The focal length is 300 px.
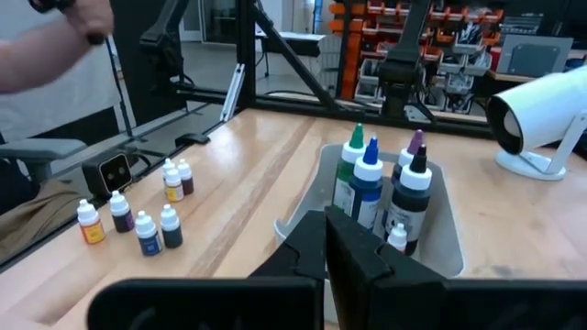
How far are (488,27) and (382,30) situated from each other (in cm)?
66.0

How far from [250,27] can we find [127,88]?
229.2cm

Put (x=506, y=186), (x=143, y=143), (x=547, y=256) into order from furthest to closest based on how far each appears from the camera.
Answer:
(x=143, y=143) → (x=506, y=186) → (x=547, y=256)

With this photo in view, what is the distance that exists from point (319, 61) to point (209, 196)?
2.501 meters

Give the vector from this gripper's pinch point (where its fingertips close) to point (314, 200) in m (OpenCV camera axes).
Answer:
(0.012, 0.021, 0.239)

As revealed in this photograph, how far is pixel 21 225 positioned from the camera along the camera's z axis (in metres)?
0.546

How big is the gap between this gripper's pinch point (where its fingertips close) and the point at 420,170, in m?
0.196

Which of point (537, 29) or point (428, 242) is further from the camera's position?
point (537, 29)

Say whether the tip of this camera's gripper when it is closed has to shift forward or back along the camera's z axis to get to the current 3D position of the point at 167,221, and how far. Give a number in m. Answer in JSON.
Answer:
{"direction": "forward", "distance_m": 0.189}

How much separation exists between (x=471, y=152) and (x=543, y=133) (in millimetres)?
130

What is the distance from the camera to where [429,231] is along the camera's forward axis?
0.303 m

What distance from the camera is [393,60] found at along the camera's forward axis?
25.05 inches

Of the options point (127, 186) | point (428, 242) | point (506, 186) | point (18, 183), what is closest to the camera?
point (428, 242)

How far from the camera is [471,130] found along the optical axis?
2.108 feet

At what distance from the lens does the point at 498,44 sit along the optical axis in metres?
1.905

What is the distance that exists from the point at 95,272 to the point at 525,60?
2.398 meters

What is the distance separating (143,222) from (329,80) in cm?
256.7

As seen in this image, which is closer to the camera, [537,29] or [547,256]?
[547,256]

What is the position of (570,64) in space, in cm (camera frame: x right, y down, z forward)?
(175.3, -65.0, 188.7)

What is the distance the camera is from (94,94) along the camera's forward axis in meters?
2.240

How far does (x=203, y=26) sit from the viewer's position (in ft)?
15.533

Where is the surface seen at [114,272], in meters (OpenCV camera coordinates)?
(-0.171, 0.101, 0.279)

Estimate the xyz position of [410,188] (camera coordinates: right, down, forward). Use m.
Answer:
(0.108, 0.021, 0.278)

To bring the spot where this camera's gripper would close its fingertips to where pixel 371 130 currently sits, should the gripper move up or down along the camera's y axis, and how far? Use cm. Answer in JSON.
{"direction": "up", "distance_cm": 9.7}

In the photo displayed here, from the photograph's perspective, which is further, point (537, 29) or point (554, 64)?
point (537, 29)

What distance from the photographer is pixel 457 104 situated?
6.761 feet

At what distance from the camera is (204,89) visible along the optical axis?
805 millimetres
